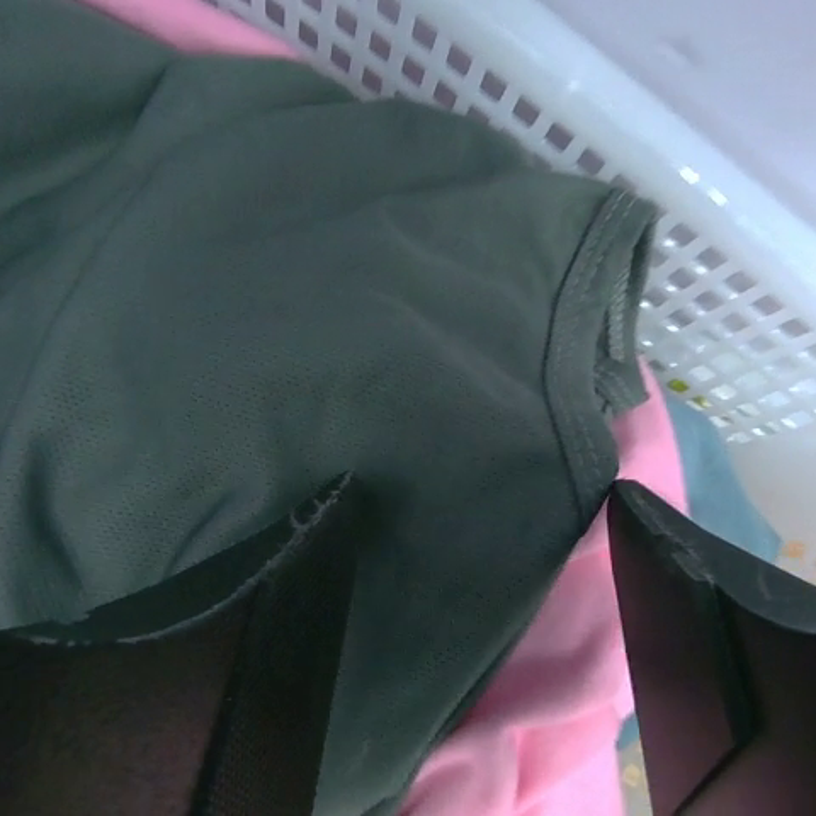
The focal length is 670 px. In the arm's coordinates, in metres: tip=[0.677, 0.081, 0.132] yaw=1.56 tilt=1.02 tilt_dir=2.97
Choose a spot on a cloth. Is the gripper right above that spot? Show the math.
Cloth: at (249, 284)
Spot straight below the gripper: (489, 493)
Gap right in the image ~ -0.054 m
Gap up in the image ~ 0.046 m
Image right, in the arm's axes = (cos(yaw), sin(yaw)) = (cos(1.56), sin(1.56)) = (0.011, 1.000)
Image up, in the arm's axes = (-sin(yaw), cos(yaw)) = (-1.000, 0.011)
Move = gap right * image right + gap up * image up = -0.054 * (0.011, 1.000) + 0.046 * (-1.000, 0.011) = (-0.047, -0.053) m
New position = tip + move = (0.677, 0.081) + (-0.047, -0.053) = (0.630, 0.028) m
Distance to move = sqrt((-0.047)**2 + (-0.053)**2) = 0.071 m
Lined up (within 0.02 m)? 0.071 >= 0.02, so no
